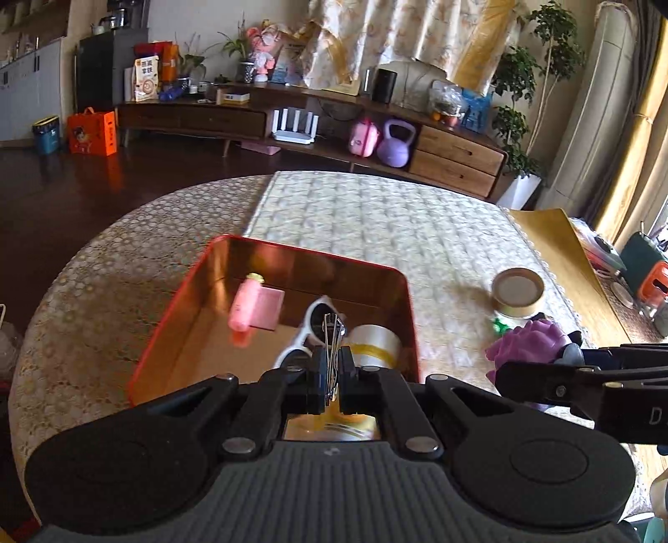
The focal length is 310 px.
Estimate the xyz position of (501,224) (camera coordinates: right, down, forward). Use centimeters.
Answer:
(36.0, -11.3, 58.1)

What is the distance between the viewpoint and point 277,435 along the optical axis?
0.070 meters

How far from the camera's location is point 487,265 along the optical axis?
0.444 metres

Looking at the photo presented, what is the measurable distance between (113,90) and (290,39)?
1.232 meters

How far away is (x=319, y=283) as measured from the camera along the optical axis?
0.304m

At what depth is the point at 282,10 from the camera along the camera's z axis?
1343mm

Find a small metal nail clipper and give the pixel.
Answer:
(333, 334)

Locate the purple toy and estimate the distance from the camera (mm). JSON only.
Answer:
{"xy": [530, 347], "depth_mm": 132}

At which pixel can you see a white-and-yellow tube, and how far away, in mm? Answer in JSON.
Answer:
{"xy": [376, 343], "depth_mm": 227}

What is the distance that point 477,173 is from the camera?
60.56 inches

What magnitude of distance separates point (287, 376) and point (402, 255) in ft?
1.116

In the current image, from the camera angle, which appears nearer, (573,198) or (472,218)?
(472,218)

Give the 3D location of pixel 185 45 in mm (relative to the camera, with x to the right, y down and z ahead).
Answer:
(-998, -1600, 1530)

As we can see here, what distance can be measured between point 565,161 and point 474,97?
672 millimetres

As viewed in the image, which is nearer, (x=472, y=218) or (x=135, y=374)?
(x=135, y=374)

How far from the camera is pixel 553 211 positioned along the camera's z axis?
2.036 feet

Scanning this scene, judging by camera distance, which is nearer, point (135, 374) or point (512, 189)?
point (135, 374)

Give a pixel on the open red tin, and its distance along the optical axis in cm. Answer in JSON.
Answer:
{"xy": [394, 296], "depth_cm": 29.0}

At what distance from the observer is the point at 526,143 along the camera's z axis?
4.864 ft

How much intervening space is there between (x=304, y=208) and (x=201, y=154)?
1.631m

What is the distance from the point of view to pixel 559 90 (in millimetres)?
1222
